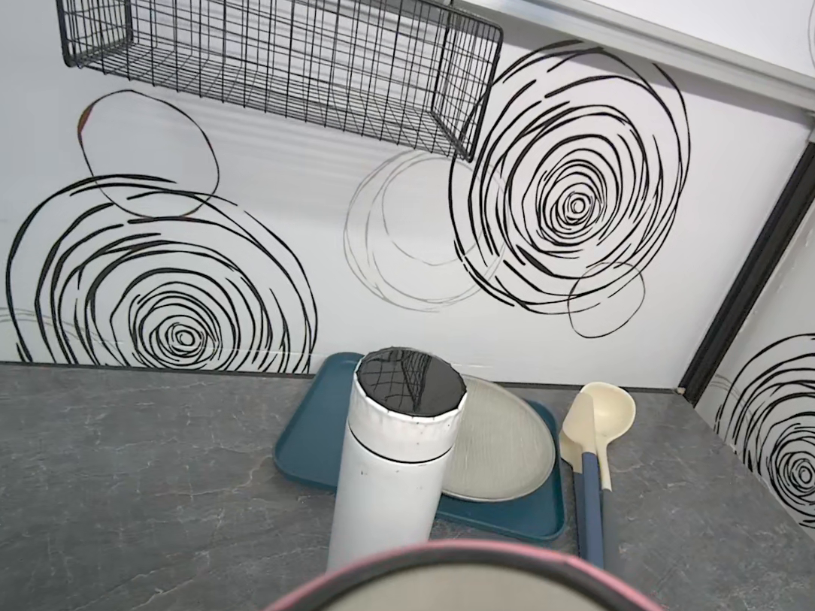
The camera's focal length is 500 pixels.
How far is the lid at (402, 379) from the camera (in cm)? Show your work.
Actual span ≈ 6.1 cm
Edges: (356, 368), (464, 395)
Apparent span = √((464 - 356)² + (395 - 368)²) = 111 px
Distance from the camera = focal length × actual span / apparent span = 500 × 6.1 / 111 = 27.5 cm
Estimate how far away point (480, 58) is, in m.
0.512
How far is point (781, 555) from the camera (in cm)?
57.3
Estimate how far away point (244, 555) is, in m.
0.421
